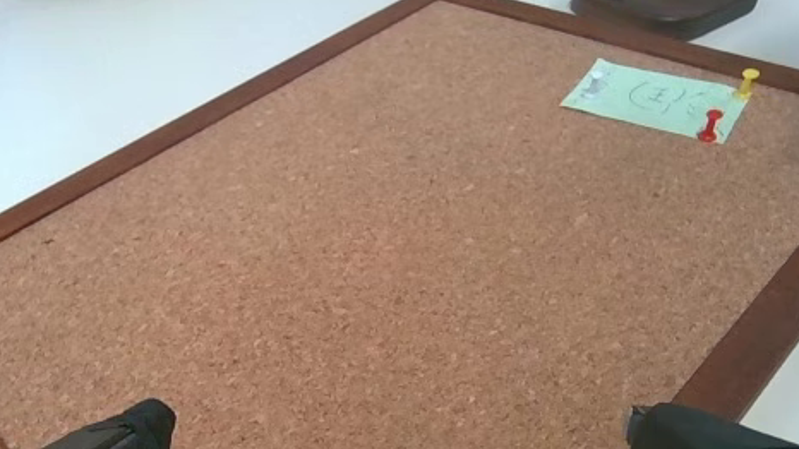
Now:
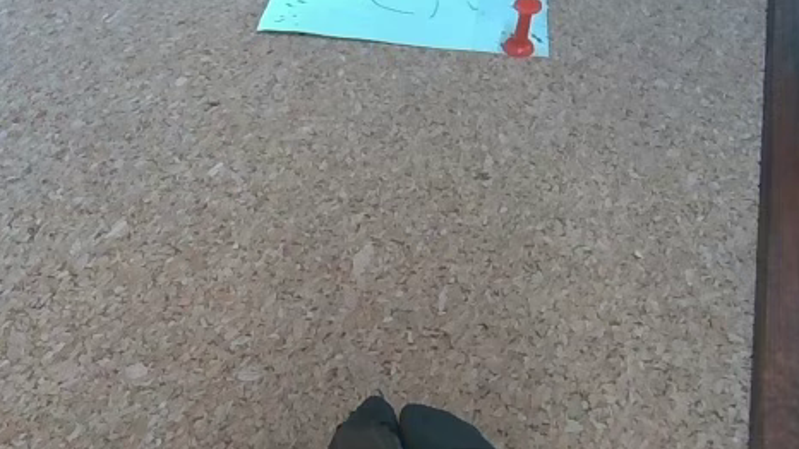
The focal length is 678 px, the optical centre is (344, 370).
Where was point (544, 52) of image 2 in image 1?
[721, 141]
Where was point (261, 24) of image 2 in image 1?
[561, 104]
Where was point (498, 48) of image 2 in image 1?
[694, 135]
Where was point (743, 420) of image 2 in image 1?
[739, 312]
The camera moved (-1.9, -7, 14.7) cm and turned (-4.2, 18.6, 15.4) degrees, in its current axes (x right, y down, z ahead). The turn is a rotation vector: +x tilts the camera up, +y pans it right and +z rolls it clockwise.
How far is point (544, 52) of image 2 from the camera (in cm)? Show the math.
Same point in image 1: (721, 141)
Lens distortion: small
Without the rotation = (721, 141) rotated by (4.2, -18.6, -15.4) degrees = (406, 52)
Parallax in x = 406 − 544 = -138 px
Pixels from centre = 406 − 344 = 62 px
Depth = (focal length × move right − pixels from centre × move ahead) / parallax = (678 × (-1.9) − 62 × 14.7) / (-138) = (-1288.2 − 911.4) / (-138) = -2199.6 / (-138) = 15.9 cm
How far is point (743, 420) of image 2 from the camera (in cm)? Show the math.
Same point in image 1: (739, 312)
Lens distortion: small
Without the rotation = (739, 312) rotated by (4.2, -18.6, -15.4) degrees = (457, 206)
Parallax in x = 457 − 743 = -286 px
Pixels from centre = 457 − 344 = 113 px
Depth = (focal length × move right − pixels from centre × move ahead) / parallax = (678 × (-1.9) − 113 × 14.7) / (-286) = (-1288.2 − 1661.1) / (-286) = -2949.3 / (-286) = 10.3 cm
